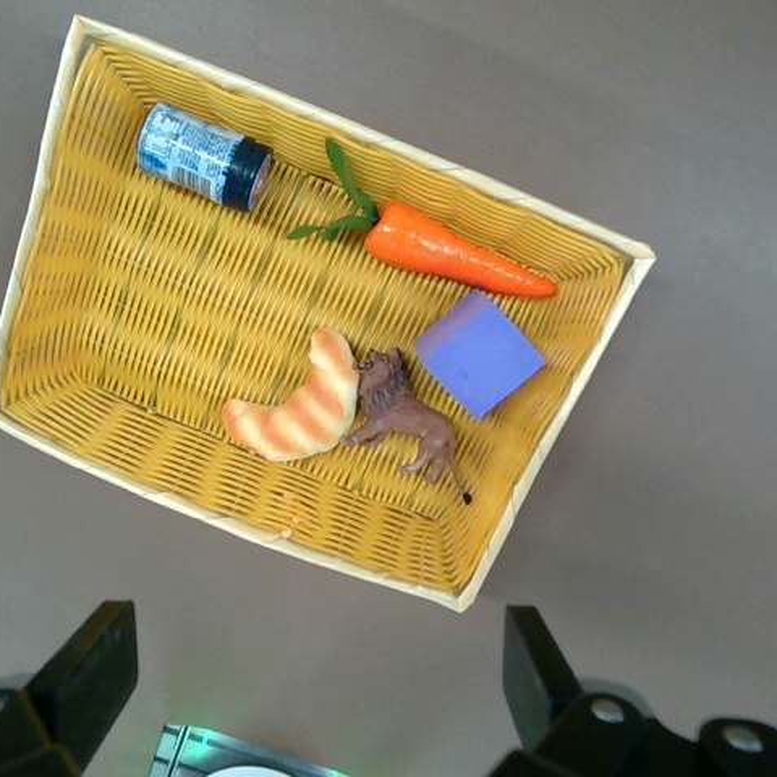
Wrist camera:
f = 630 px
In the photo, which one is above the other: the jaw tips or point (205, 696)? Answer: the jaw tips
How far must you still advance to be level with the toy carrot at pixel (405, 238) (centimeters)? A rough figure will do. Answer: about 28 centimeters
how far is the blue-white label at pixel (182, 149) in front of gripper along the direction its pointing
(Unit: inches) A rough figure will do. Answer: about 10 inches
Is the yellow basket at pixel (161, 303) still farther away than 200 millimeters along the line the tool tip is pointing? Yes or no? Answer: yes
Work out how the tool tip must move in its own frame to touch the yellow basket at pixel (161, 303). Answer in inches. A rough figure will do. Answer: left 6 inches / up 4 inches / forward 13 inches
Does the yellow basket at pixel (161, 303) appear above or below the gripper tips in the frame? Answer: above
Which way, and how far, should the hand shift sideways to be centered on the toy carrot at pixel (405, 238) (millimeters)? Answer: right 39 millimeters
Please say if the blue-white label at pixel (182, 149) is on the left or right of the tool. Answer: left
